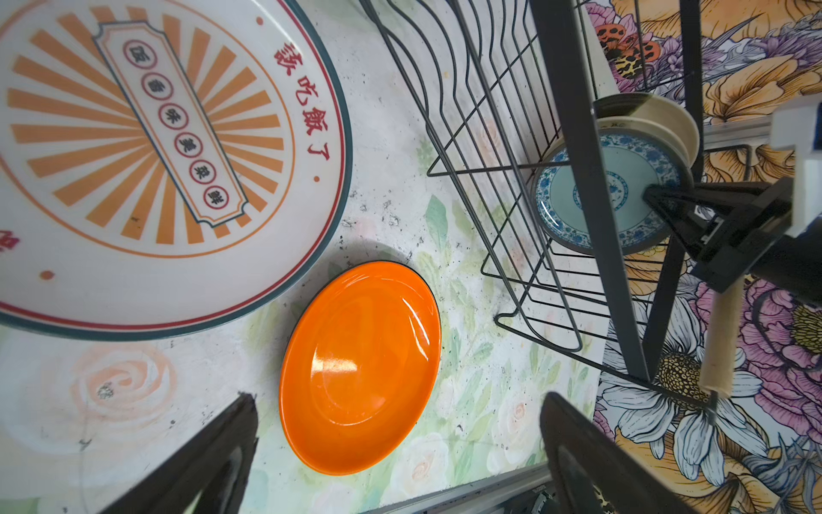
<question>For a grab at the centre of this view, which way would the grab be too far relative to the blue-patterned plate at x=643, y=163, left or right? Answer in JSON.</question>
<answer>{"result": "left"}</answer>
<question>Suppose the orange sunburst motif at x=95, y=174 gets flicked horizontally so it crosses the whole picture before leaving. Does it go right or left? Answer in JSON.</question>
<answer>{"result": "right"}</answer>
